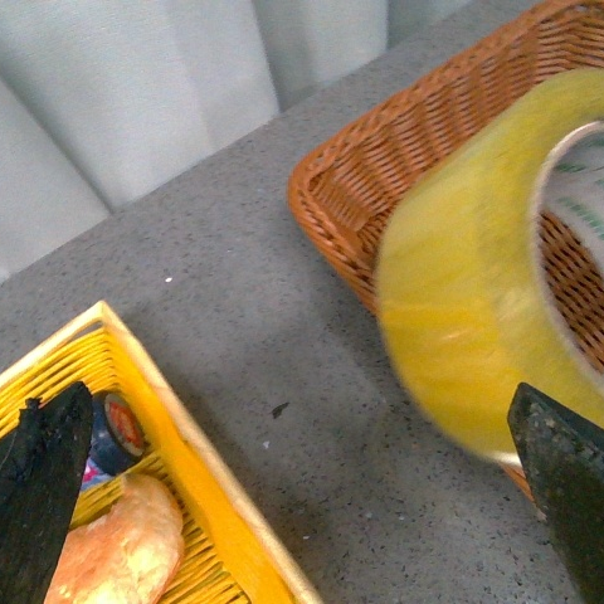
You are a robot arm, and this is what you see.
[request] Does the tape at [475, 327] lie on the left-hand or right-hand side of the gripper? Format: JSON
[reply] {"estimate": "right"}
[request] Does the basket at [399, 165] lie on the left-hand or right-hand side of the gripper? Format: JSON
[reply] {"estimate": "right"}
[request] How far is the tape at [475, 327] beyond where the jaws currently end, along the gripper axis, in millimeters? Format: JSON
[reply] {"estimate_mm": 53}
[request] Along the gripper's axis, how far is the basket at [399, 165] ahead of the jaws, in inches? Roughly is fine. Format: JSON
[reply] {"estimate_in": 10}
